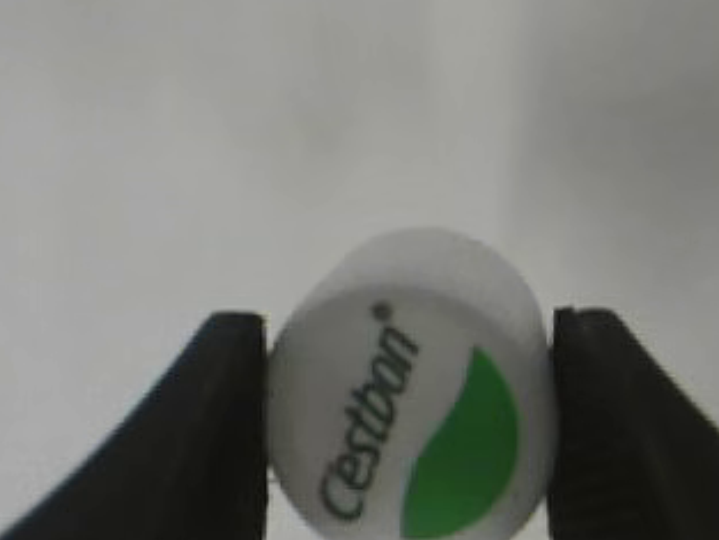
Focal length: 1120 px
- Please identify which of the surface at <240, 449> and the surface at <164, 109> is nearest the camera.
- the surface at <240, 449>
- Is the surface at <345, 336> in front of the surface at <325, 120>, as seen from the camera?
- yes
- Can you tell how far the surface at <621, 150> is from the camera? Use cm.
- 14.8 centimetres
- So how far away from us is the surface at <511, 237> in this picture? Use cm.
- 15.3 centimetres
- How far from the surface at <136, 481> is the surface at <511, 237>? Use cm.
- 7.8 centimetres
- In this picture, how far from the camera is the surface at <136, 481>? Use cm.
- 8.8 centimetres
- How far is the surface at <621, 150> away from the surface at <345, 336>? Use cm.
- 5.7 centimetres
